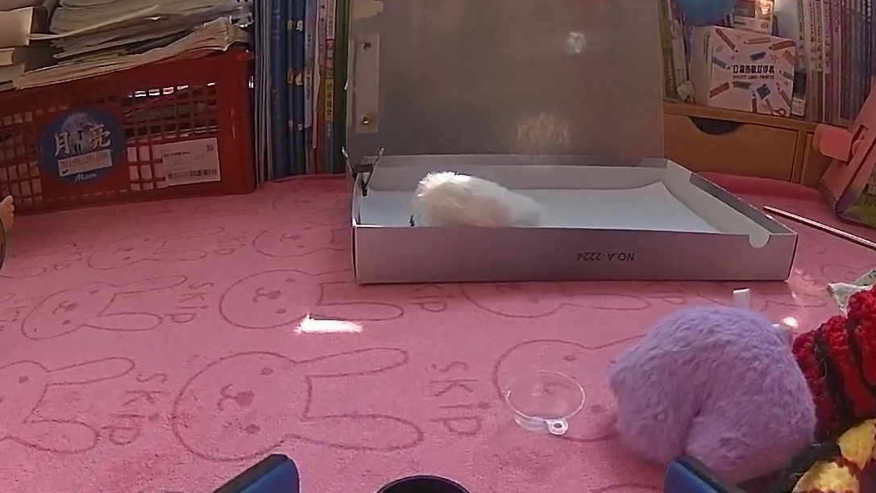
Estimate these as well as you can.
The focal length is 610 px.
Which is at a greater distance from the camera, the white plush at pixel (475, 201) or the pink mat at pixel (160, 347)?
white plush
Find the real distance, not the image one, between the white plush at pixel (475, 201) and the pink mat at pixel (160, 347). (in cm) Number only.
18.7
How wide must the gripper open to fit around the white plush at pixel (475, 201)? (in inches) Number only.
1.2
